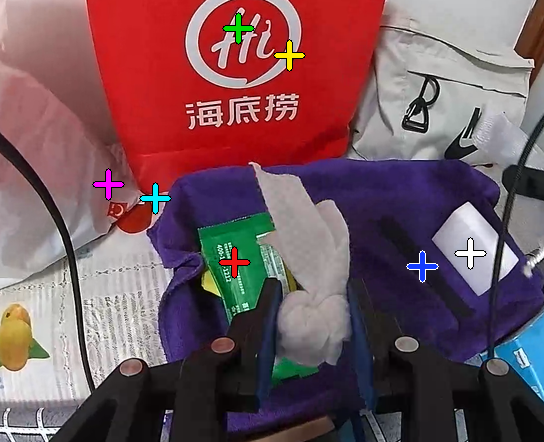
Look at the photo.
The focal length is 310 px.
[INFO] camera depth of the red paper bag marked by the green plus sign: 183 millimeters
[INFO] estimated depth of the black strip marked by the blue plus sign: 266 millimeters
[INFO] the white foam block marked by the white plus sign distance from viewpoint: 244 millimeters
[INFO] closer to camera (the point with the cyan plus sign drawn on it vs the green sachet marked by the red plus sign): the green sachet marked by the red plus sign
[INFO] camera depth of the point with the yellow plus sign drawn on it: 210 millimeters
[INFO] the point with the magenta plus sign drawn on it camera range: 267 millimeters
